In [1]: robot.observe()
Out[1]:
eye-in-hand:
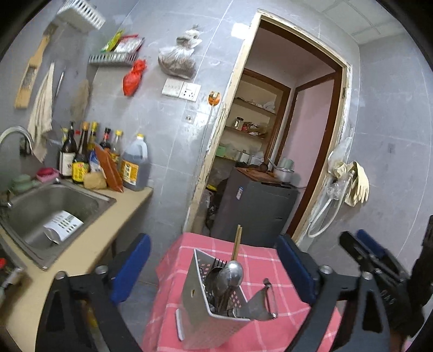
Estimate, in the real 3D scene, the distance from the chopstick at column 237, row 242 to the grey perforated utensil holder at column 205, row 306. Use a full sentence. As the crow flies, the chopstick at column 237, row 242 to the grey perforated utensil holder at column 205, row 306 is 12.9 centimeters.
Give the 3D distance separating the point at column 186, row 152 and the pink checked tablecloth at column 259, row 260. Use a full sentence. A string stretched from the point at column 186, row 152 to the pink checked tablecloth at column 259, row 260 would measure 55.8 centimeters.
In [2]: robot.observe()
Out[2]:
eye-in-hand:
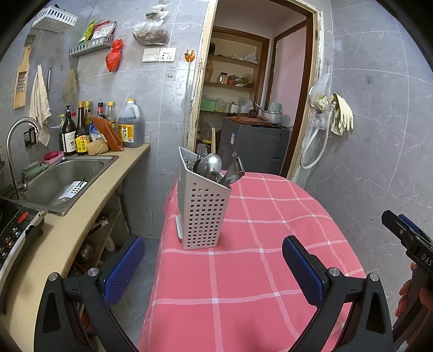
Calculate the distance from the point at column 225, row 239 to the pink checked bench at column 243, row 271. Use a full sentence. The distance from the point at column 225, row 239 to the pink checked bench at column 243, row 271 is 8.8 centimeters.
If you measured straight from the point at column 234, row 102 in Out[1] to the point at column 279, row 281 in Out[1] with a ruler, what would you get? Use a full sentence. The distance from the point at column 234, row 102 in Out[1] to the point at column 279, row 281 in Out[1] is 207.5 centimeters.
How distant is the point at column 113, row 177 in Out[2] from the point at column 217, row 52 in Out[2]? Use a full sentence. The distance from the point at column 217, row 52 in Out[2] to the point at column 113, row 177 in Out[2] is 211.0 centimeters.
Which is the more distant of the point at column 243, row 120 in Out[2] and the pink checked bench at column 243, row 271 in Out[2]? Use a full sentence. As for the point at column 243, row 120 in Out[2] and the pink checked bench at column 243, row 271 in Out[2], the farther away is the point at column 243, row 120 in Out[2].
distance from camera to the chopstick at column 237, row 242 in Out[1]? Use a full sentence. The camera sees the chopstick at column 237, row 242 in Out[1] at a depth of 25.6 centimeters.
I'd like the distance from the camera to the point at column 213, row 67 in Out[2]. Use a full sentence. The photo places the point at column 213, row 67 in Out[2] at a depth of 175.2 centimeters.
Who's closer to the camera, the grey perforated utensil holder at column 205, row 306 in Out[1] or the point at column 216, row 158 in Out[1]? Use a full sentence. Checking the grey perforated utensil holder at column 205, row 306 in Out[1] against the point at column 216, row 158 in Out[1], the one with less depth is the grey perforated utensil holder at column 205, row 306 in Out[1].
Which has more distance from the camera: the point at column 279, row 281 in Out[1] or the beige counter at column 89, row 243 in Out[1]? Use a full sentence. Between the point at column 279, row 281 in Out[1] and the beige counter at column 89, row 243 in Out[1], the one that lies farther from the camera is the point at column 279, row 281 in Out[1].
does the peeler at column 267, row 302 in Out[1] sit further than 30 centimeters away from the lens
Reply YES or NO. NO.
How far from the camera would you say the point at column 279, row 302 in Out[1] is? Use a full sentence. In camera coordinates, the point at column 279, row 302 in Out[1] has a depth of 34.0 centimeters.
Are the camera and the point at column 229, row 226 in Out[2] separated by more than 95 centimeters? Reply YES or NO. NO.
